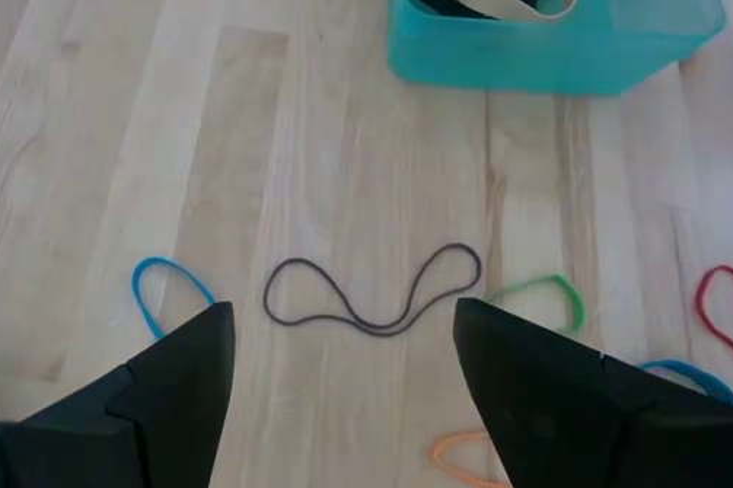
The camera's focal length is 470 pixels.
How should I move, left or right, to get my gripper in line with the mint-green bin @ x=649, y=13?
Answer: right
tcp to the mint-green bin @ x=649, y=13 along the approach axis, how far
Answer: about 25 centimeters
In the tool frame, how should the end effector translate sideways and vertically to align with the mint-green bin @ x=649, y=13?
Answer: right: 22 centimeters and up: 9 centimeters
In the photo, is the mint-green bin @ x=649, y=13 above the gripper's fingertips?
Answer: yes
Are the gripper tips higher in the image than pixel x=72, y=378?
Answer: yes
